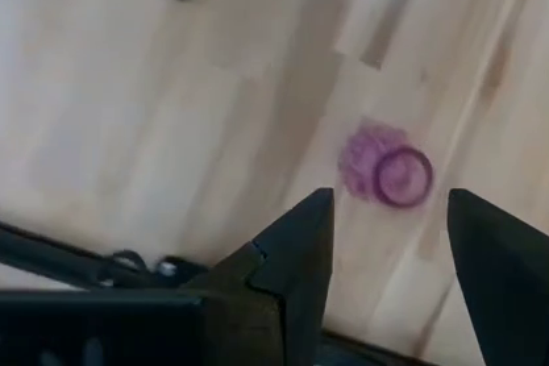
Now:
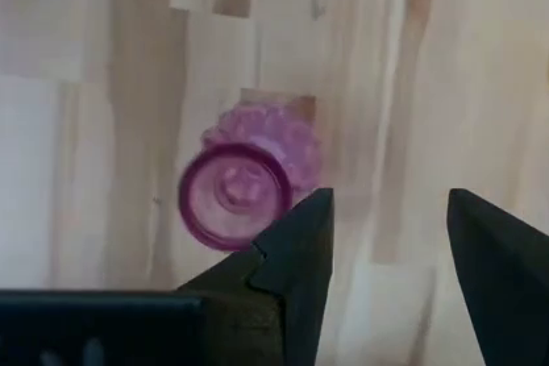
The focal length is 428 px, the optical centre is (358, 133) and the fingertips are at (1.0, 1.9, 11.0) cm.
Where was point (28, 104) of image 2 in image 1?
[218, 88]
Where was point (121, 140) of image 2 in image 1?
[273, 128]
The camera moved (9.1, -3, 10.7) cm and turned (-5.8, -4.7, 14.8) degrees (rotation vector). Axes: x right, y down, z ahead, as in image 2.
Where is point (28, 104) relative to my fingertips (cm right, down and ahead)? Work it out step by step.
In image 1: (218, 88)
Lens distortion: small
With the camera's turn undone = (218, 88) rotated by (5.8, 4.7, -14.8) degrees = (242, 78)
Parallax in x = 242 - 28 = 214 px
Pixels from centre = 242 - 358 = -116 px
Depth = (focal length × move right - pixels from centre × move ahead) / parallax = (428 × 9.1 - (-116) × 10.7) / 214 = (3894.8 - (-1241.2)) / 214 = 5136 / 214 = 24.0 cm
Right of the camera ≈ -18.8 cm
Down from the camera ≈ -1.7 cm
From the fingertips = (right, down, depth) - fingertips = (-18.8, -1.7, 24.0) - (1.0, 1.9, 11.0) = (-19.8, -3.6, 13.0) cm
Between the fingers? no
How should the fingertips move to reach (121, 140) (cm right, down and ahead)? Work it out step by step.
In image 1: (273, 128)
Lens distortion: small
With the camera's turn undone = (273, 128) rotated by (5.8, 4.7, -14.8) degrees = (304, 103)
Parallax in x = 304 - 121 = 183 px
Pixels from centre = 304 - 358 = -54 px
Depth = (focal length × move right - pixels from centre × move ahead) / parallax = (428 × 9.1 - (-54) × 10.7) / 183 = (3894.8 - (-577.8)) / 183 = 4472.6 / 183 = 24.4 cm
Right of the camera = (x - centre x) × depth / focal length = (121 - 358) × 24.4 / 428 = -13.5 cm
Down from the camera = (y - centre y) × depth / focal length = (140 - 133) × 24.4 / 428 = 0.4 cm
From the fingertips = (right, down, depth) - fingertips = (-13.5, 0.4, 24.4) - (1.0, 1.9, 11.0) = (-14.5, -1.5, 13.4) cm
Between the fingers? no
